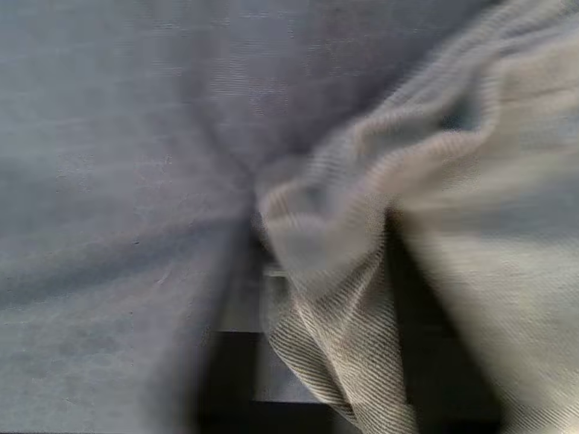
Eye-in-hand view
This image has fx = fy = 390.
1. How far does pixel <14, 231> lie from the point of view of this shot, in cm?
Around 11.5 cm.
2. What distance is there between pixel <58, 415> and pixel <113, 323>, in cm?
Around 5.1 cm.
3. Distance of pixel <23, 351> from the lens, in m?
Around 0.127 m.
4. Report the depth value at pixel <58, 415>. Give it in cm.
Around 14.1 cm.
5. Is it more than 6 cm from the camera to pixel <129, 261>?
Yes.
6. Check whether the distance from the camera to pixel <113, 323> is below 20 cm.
Yes.
